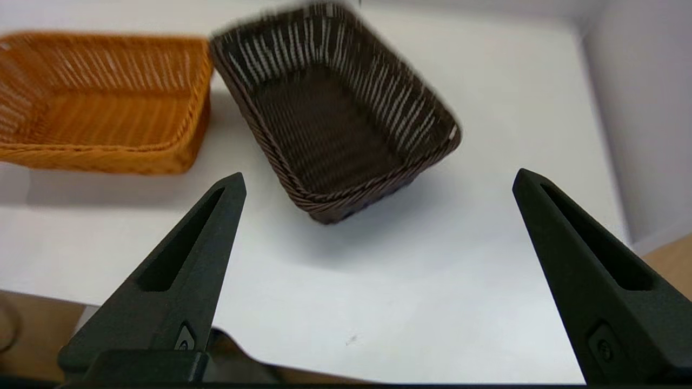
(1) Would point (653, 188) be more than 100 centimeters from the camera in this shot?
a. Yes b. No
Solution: b.
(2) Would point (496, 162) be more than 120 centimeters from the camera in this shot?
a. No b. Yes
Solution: a.
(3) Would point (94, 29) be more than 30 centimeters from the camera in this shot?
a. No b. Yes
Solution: b.
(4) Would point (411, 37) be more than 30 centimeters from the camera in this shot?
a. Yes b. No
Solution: a.
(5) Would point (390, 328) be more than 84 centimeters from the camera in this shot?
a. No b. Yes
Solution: a.
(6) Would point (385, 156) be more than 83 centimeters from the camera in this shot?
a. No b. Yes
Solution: a.
